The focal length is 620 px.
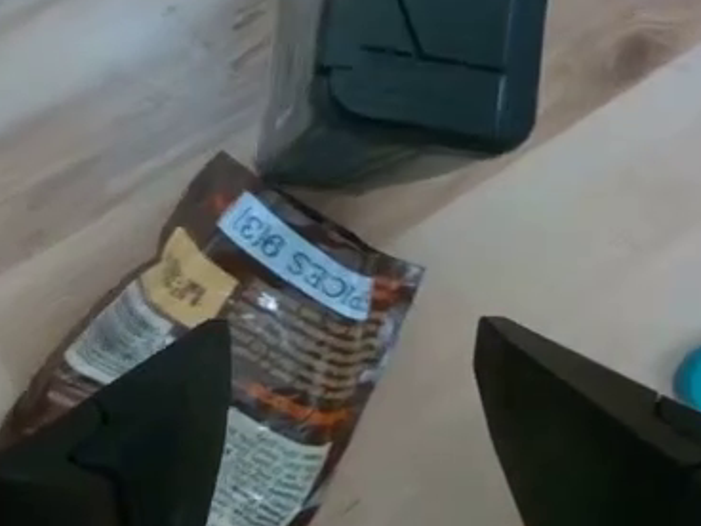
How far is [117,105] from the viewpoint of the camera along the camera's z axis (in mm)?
144

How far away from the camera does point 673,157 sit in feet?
0.59

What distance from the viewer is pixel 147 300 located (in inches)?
5.07

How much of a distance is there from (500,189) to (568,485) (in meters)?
0.10

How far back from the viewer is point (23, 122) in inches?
5.49

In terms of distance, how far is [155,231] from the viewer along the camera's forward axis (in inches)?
5.81

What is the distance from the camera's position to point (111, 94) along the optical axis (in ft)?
0.47

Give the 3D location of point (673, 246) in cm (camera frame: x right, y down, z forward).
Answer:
(9.1, -0.5, 18.1)

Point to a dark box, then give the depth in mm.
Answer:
[408,16], 75 mm

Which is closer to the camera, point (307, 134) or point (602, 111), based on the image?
point (307, 134)

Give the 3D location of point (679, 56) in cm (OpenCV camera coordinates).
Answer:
(9.3, -5.9, 18.0)

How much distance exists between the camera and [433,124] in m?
0.08

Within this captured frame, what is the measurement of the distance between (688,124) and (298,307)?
0.13 metres

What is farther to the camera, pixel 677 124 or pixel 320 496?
pixel 677 124

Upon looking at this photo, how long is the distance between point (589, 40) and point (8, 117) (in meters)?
0.15

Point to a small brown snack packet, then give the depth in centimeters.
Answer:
(300, 334), 12.8 centimeters

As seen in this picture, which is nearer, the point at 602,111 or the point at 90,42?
the point at 90,42

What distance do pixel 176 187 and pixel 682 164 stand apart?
0.14 metres

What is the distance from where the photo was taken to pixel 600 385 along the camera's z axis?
0.08 m
